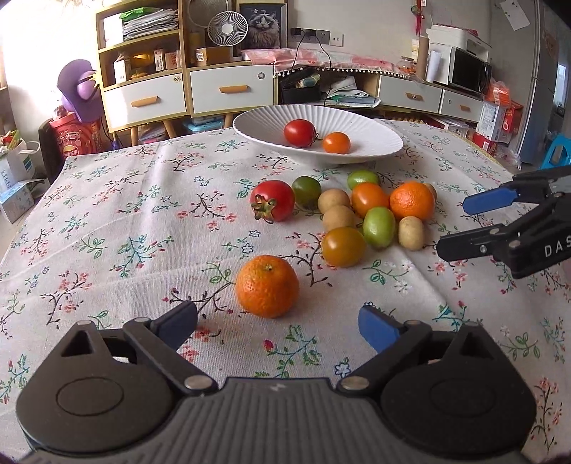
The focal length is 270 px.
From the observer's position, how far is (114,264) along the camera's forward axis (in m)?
0.183

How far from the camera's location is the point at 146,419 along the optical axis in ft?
0.141

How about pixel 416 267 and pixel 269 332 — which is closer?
pixel 269 332

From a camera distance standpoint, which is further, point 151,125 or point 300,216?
point 151,125

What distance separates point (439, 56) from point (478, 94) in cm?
46.3

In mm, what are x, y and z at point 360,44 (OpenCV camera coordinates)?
(482, -1156, 1156)

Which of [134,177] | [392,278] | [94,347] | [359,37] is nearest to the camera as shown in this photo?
[94,347]

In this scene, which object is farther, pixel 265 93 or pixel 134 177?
pixel 265 93

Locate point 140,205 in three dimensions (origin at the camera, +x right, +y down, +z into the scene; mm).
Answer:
(-140, -40, 244)

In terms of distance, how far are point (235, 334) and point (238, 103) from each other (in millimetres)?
1126

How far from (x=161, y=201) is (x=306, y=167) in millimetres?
165

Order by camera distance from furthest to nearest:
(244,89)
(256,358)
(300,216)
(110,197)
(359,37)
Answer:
1. (359,37)
2. (244,89)
3. (110,197)
4. (300,216)
5. (256,358)

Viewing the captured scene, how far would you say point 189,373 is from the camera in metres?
0.063

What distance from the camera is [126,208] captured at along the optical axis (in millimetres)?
237

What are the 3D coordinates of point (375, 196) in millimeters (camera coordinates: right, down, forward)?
(84, -40, 212)

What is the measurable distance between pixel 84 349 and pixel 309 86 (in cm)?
123.0

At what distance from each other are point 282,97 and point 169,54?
1.869 ft

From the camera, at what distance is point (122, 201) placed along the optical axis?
0.806ft

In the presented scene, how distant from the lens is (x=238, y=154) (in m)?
0.318

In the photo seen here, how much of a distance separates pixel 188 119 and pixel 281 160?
3.419 ft

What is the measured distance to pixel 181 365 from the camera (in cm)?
6.7

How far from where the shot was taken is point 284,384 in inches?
2.37

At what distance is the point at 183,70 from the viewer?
87.8cm
